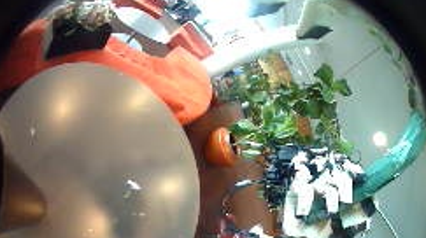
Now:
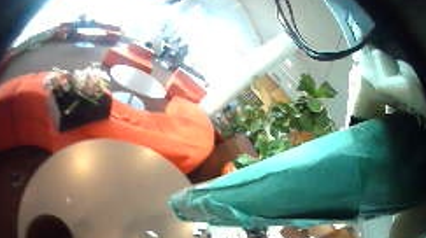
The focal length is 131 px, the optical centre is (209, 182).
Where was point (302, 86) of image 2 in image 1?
[319, 74]
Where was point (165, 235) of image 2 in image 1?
[149, 187]
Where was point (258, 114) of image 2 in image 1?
[264, 86]
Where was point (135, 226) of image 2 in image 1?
[112, 173]
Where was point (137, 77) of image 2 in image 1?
[143, 20]
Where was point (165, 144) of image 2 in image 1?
[159, 89]
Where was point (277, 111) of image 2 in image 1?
[285, 89]
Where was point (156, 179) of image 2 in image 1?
[147, 119]
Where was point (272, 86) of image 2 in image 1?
[282, 66]
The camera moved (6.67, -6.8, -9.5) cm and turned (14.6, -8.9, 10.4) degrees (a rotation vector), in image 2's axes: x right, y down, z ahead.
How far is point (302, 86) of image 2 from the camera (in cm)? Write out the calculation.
In image 1: (319, 74)
Lens distortion: too large to triangulate
Estimated depth ≈ 105.3 cm
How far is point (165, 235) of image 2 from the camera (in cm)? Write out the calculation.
In image 1: (149, 187)
Lens distortion: small
Corrected for the turn = (149, 187) rotated by (-14.6, 8.9, -10.4) degrees = (175, 229)
Shift in x = 175 - 165 = 10 px
Pixels from centre = 175 - 209 = -34 px
Depth = (focal length * move right - pixels from centre * move ahead) / shift = (131 * 6.67 - (-34) * (-9.5)) / 10 = (873.77 - 323) / 10 = 550.77 / 10 = 55.1 cm
